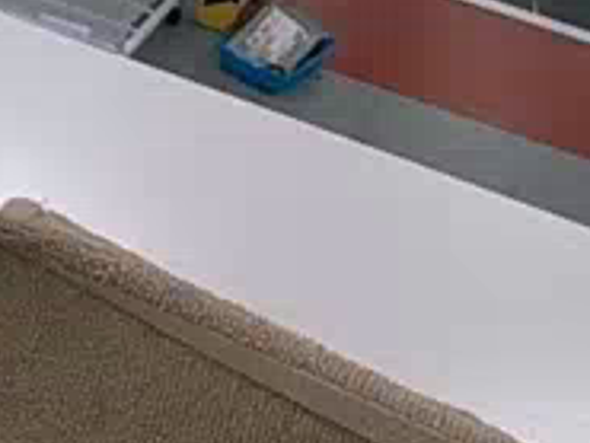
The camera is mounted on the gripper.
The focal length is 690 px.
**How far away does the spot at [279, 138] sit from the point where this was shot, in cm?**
35

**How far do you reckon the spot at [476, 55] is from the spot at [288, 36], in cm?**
80

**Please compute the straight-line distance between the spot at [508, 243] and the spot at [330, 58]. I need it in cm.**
186

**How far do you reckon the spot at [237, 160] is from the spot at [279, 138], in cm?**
3

